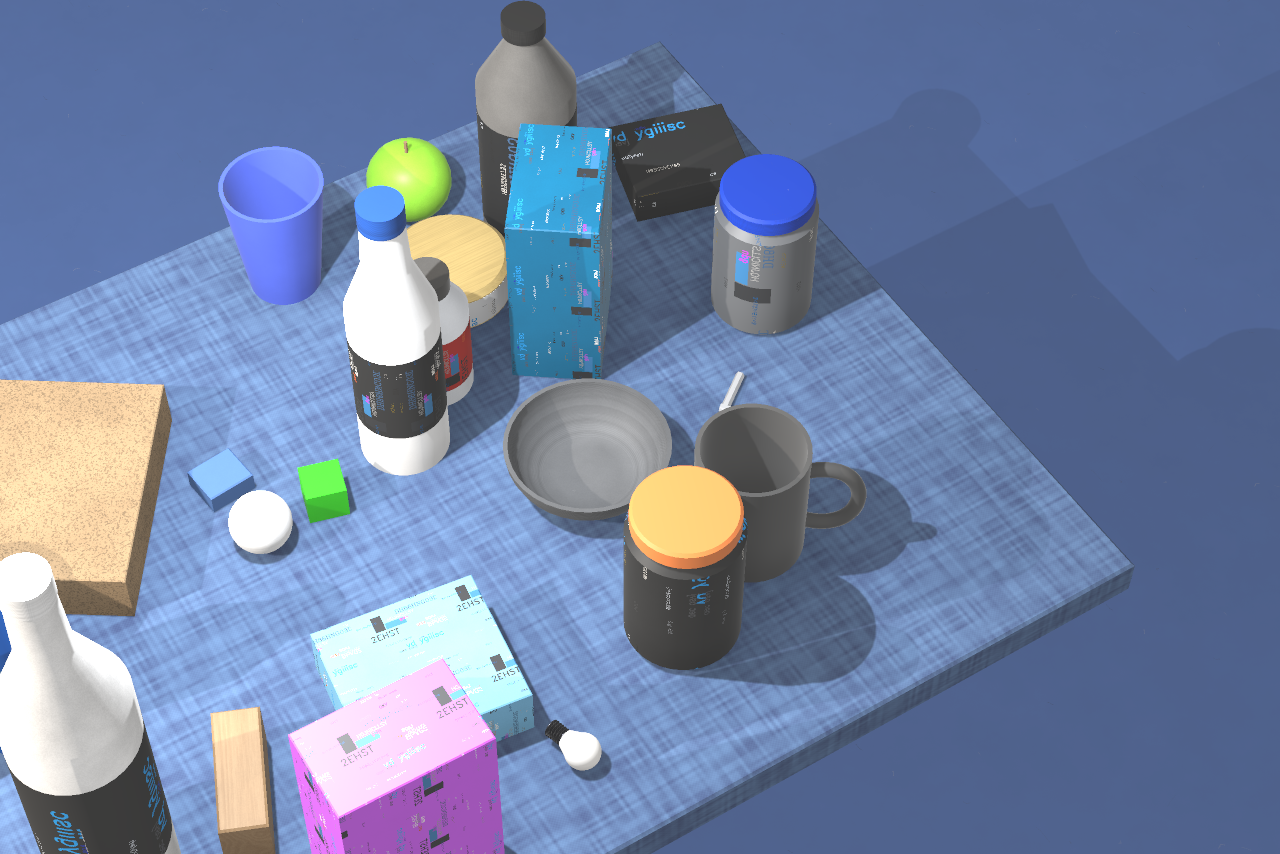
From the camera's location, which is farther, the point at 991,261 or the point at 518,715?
the point at 991,261

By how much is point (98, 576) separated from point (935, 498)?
0.543 meters

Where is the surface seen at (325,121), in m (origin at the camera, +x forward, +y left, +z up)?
(2.731, 0.343, 0.333)

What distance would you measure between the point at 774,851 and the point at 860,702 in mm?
657

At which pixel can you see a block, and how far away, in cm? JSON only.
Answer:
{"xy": [221, 479], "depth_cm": 164.2}

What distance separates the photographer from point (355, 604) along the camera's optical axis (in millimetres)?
1600

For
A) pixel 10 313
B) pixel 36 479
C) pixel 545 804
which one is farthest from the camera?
pixel 10 313

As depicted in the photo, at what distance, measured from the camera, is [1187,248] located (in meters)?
2.624

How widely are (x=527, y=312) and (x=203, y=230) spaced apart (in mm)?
1048

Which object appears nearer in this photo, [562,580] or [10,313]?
[562,580]

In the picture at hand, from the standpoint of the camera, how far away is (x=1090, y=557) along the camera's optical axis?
1627 millimetres

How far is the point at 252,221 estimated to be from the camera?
167.4cm

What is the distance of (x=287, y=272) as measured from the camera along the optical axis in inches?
67.86

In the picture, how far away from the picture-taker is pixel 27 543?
5.182 feet

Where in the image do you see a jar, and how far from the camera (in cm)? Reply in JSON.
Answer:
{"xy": [684, 567], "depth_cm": 148.1}

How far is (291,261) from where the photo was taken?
1715 mm

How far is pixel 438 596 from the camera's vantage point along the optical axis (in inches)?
61.32

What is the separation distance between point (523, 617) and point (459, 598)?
5.6cm

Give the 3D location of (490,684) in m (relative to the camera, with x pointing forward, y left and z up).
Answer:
(1.518, 0.091, -0.156)
